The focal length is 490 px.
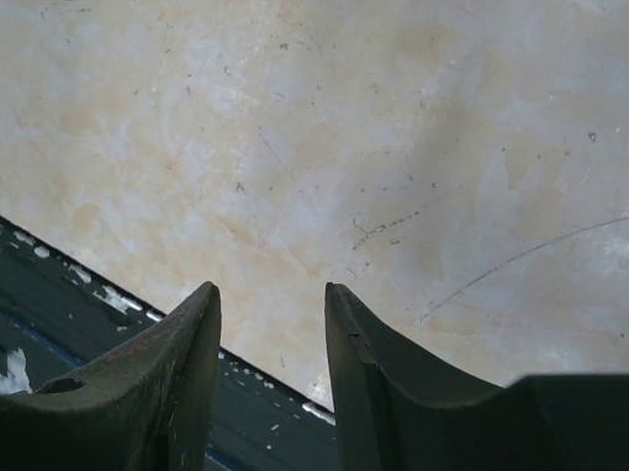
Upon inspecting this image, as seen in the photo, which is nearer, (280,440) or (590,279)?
(590,279)

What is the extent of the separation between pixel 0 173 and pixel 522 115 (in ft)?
0.929

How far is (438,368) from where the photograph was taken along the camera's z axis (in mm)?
83

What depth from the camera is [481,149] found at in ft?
0.586

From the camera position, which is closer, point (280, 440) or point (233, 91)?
point (233, 91)

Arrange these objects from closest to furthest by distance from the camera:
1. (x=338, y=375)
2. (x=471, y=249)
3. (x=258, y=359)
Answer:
(x=338, y=375) → (x=471, y=249) → (x=258, y=359)

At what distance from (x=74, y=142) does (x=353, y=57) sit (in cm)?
15.8

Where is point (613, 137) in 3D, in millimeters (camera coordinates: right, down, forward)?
(98, -32, 163)

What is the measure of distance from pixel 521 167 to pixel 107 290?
220 mm

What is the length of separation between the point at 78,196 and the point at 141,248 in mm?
49

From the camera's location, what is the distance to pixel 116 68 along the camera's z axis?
227mm

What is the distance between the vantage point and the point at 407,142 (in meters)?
0.187

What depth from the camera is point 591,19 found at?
156 mm

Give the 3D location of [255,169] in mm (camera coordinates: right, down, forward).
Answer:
(-26, -30, 215)

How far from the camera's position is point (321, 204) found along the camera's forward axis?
0.681 ft

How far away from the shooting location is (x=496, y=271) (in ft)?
0.619

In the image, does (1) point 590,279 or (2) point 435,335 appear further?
(2) point 435,335

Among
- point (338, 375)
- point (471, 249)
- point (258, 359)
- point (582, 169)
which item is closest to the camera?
point (338, 375)

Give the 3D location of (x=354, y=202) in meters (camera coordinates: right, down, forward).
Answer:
(0.016, -0.014, 0.202)

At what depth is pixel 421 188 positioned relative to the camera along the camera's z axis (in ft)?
0.625

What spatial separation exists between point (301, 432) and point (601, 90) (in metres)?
0.196

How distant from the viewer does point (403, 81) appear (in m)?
0.182

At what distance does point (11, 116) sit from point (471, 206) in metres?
0.251
